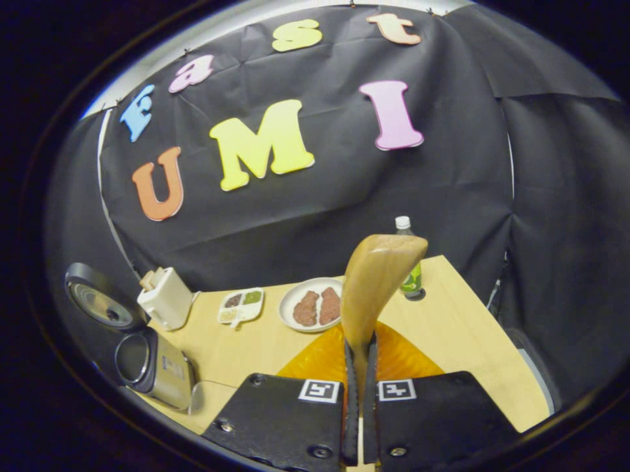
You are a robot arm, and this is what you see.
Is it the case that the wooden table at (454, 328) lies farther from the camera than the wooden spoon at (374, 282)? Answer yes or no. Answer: Yes
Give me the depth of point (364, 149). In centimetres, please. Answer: Approximately 61.6 centimetres
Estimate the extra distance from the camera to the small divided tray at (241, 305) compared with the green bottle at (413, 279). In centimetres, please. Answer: Approximately 16.6 centimetres
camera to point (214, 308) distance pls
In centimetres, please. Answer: Approximately 63.6 centimetres
